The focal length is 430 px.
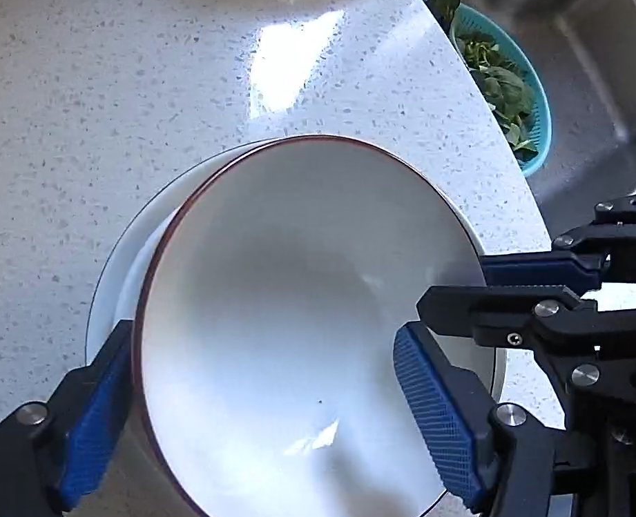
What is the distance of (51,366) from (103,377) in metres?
0.095

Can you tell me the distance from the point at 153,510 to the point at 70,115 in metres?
0.186

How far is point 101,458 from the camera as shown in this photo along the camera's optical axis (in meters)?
0.079

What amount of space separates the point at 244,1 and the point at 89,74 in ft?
0.312

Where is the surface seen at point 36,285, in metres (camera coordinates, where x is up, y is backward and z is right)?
(-0.014, -0.155, -0.119)

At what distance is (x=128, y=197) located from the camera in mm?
173

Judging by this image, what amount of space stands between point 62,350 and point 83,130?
3.95 inches

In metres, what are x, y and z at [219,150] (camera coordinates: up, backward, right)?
(0.050, -0.189, -0.045)

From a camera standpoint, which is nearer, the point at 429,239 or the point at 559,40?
the point at 429,239

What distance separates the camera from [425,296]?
5.53 inches

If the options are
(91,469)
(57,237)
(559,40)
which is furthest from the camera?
(559,40)

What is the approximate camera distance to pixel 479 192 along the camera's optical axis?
0.238m

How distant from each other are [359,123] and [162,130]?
10.0 centimetres

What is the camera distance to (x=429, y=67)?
0.241 meters

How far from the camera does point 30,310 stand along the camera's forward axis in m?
0.152

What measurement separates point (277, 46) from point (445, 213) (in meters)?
0.135

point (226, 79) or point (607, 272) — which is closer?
point (607, 272)

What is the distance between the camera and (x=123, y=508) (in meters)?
0.153

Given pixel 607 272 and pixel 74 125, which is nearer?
pixel 607 272

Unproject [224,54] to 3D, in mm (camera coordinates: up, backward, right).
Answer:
(104, -196, -46)

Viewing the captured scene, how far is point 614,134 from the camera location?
0.759 meters

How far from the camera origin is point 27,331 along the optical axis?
0.151 m

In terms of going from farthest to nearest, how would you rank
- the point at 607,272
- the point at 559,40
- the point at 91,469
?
the point at 559,40, the point at 607,272, the point at 91,469
